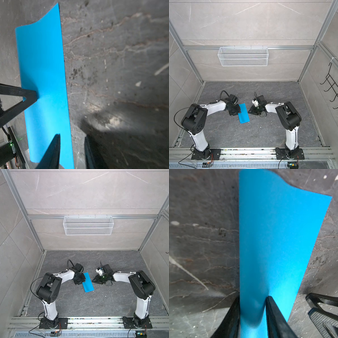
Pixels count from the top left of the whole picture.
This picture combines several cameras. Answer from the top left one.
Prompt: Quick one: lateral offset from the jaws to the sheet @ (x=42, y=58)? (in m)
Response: 0.038 to the left

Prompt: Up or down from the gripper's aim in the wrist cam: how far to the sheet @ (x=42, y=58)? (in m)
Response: 0.060 up

